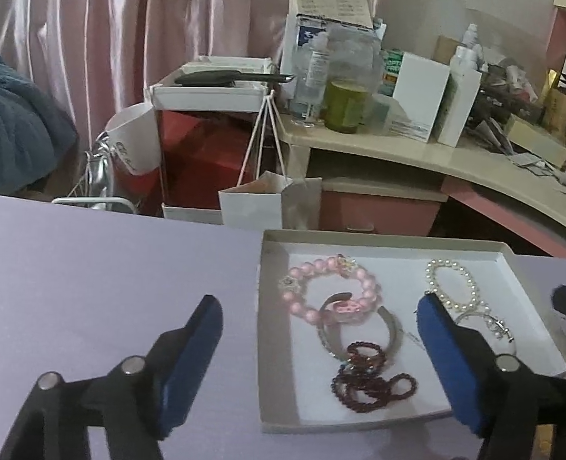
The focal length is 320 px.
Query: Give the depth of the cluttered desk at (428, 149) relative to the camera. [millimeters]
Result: 649 mm
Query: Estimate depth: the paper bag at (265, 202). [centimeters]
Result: 56.4 cm
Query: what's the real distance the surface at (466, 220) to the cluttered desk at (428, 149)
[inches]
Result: 8.6 in
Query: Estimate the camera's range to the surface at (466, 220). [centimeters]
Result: 71.4 cm
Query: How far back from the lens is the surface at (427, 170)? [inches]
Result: 28.8 in
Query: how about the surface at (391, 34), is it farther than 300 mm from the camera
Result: yes
